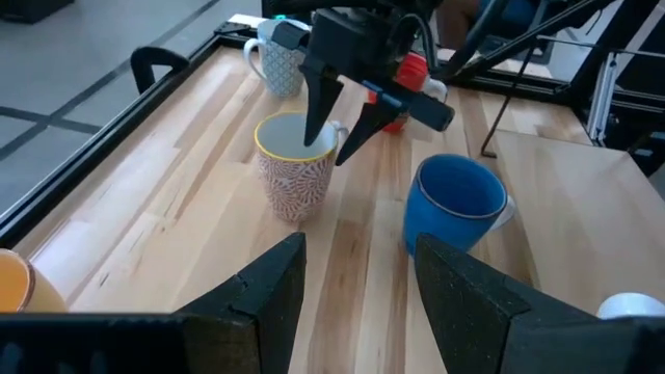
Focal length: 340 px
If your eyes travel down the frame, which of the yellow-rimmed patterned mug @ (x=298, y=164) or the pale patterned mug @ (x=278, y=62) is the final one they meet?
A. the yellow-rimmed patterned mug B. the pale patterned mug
A
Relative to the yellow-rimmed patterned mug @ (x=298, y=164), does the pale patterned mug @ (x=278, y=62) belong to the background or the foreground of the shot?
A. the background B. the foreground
A
